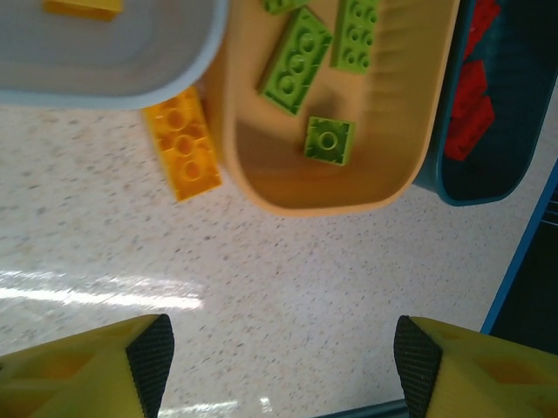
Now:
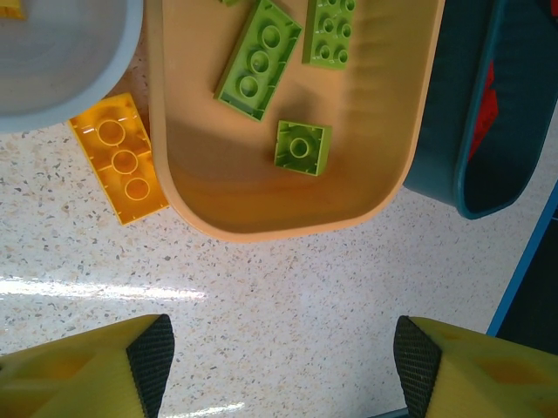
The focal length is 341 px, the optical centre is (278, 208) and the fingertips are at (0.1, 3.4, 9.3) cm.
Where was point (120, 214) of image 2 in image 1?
[177, 192]
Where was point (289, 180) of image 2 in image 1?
[316, 170]
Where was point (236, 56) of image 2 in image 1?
[278, 58]
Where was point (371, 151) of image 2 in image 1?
[389, 145]
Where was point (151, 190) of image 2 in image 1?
[201, 173]
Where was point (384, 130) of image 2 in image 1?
[401, 126]
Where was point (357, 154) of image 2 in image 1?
[376, 148]
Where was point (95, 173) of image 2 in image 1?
[158, 155]
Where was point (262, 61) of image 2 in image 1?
[298, 64]
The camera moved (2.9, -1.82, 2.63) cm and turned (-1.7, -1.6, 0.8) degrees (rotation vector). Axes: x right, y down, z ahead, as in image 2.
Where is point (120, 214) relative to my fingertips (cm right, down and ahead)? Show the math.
Match in image 1: (177, 192)
Lens distortion: small
Without the rotation = (177, 192) rotated by (1.7, 1.6, -0.8) degrees = (187, 183)
Parallax in x = 187 - 120 = 67 px
Pixels from centre = 187 - 278 = -91 px
Depth = (focal length · move right - pixels from centre · move ahead) / parallax = (341 · 2.9 - (-91) · 2.63) / 67 = (988.9 - (-239.33)) / 67 = 1228.23 / 67 = 18.3 cm
Right of the camera = (x - centre x) · depth / focal length = (120 - 278) · 18.3 / 341 = -8.5 cm
Down from the camera = (y - centre y) · depth / focal length = (214 - 208) · 18.3 / 341 = 0.3 cm
From the fingertips = (right, down, depth) - fingertips = (-8.5, 0.3, 18.3) - (0.1, 3.4, 9.3) = (-8.6, -3.1, 9.0) cm
Would the fingertips close on that exact spot? no
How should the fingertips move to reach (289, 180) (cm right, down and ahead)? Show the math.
Match in image 1: (316, 170)
Lens distortion: small
Without the rotation = (316, 170) rotated by (1.7, 1.6, -0.8) degrees = (325, 159)
Parallax in x = 325 - 289 = 36 px
Pixels from centre = 325 - 278 = 47 px
Depth = (focal length · move right - pixels from centre · move ahead) / parallax = (341 · 2.9 - 47 · 2.63) / 36 = (988.9 - 123.61) / 36 = 865.29 / 36 = 24.0 cm
Right of the camera = (x - centre x) · depth / focal length = (289 - 278) · 24.0 / 341 = 0.8 cm
Down from the camera = (y - centre y) · depth / focal length = (180 - 208) · 24.0 / 341 = -2.0 cm
From the fingertips = (right, down, depth) - fingertips = (0.8, -2.0, 24.0) - (0.1, 3.4, 9.3) = (0.7, -5.4, 14.7) cm
Would the fingertips close on that exact spot? no
